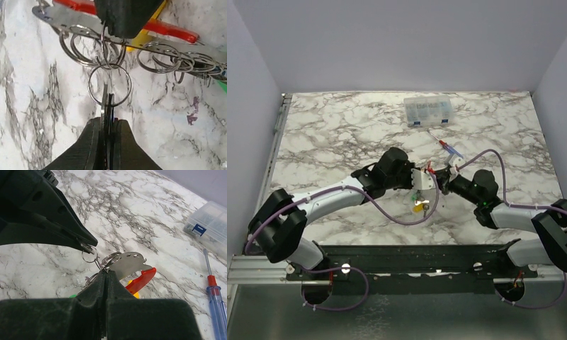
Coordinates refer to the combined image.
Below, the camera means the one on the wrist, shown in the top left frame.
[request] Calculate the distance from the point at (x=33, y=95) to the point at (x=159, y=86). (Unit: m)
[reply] Approximately 0.177 metres.
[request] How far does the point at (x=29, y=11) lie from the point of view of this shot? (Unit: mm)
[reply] Somewhere near 344 millimetres.
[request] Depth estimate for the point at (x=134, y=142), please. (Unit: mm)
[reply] It's 106 millimetres away.
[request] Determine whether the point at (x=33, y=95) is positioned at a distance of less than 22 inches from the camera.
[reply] yes
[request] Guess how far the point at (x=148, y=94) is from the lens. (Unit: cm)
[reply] I'd say 25.6 centimetres.
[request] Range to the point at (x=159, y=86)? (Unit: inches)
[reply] It's about 9.8 inches away.
